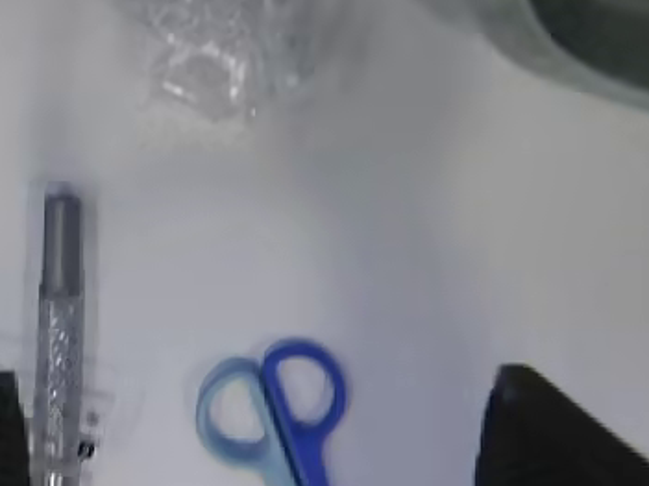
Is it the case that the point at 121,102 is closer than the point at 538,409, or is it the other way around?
the point at 538,409

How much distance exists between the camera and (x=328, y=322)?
0.32 meters

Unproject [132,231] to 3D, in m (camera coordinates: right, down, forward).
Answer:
(-0.067, -0.004, 0.312)

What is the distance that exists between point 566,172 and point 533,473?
23.2 centimetres

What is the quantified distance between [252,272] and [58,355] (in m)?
0.07

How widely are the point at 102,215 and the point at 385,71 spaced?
0.361 feet

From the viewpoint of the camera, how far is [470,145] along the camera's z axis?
1.045 feet

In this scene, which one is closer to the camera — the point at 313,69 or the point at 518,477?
the point at 518,477

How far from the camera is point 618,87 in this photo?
22.8 cm

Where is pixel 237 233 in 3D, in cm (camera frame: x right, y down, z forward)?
(-3.0, -0.3, 31.5)

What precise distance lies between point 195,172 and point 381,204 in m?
0.07

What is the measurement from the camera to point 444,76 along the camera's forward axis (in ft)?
1.03

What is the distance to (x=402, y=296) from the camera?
1.060 feet

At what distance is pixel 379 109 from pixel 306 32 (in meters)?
0.04

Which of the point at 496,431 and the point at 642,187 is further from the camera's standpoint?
the point at 642,187

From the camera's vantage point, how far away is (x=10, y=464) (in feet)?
0.35

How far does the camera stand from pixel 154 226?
0.31m

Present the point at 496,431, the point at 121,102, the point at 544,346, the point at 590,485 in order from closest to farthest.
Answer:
the point at 590,485, the point at 496,431, the point at 121,102, the point at 544,346

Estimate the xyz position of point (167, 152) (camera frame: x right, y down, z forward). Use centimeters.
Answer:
(-5.4, -3.1, 31.0)

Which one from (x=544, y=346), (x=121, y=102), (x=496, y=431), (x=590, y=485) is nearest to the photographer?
(x=590, y=485)

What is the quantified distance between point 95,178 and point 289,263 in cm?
7.4

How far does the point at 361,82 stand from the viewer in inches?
12.31

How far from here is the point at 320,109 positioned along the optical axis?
31.3cm
